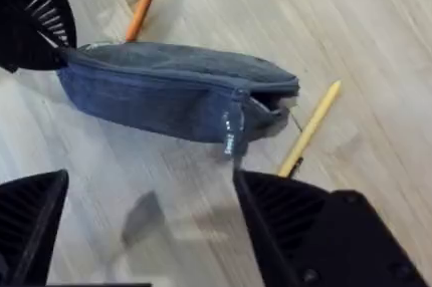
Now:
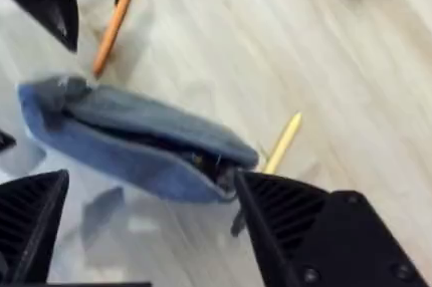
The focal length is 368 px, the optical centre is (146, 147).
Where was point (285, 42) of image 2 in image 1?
[327, 5]
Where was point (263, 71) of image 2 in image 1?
[301, 36]
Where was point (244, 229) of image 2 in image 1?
hidden
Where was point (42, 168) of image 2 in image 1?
[76, 134]
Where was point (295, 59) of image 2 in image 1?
[338, 23]
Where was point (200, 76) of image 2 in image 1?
[232, 44]
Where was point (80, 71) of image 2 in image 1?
[113, 42]
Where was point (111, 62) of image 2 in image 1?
[142, 32]
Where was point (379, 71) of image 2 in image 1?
out of view
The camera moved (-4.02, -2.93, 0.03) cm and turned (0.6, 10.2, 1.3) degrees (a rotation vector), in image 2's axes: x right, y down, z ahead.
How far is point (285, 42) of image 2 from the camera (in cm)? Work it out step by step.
Same point in image 1: (327, 5)
Lens distortion: small
Corrected for the turn = (327, 5) rotated by (-0.6, -10.2, -1.3) degrees = (248, 16)
Parallax in x = 248 - 285 = -37 px
Pixels from centre = 248 - 146 = 102 px
Depth = (focal length * move right - pixels from centre * move ahead) / parallax = (368 * (-4.02) - 102 * 0.03) / (-37) = (-1479.36 - 3.06) / (-37) = -1482.42 / (-37) = 40.1 cm
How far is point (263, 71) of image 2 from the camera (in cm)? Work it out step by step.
Same point in image 1: (301, 36)
Lens distortion: small
Corrected for the turn = (301, 36) rotated by (-0.6, -10.2, -1.3) degrees = (226, 44)
Parallax in x = 226 - 263 = -37 px
Pixels from centre = 226 - 146 = 80 px
Depth = (focal length * move right - pixels from centre * move ahead) / parallax = (368 * (-4.02) - 80 * 0.03) / (-37) = (-1479.36 - 2.4) / (-37) = -1481.76 / (-37) = 40.0 cm
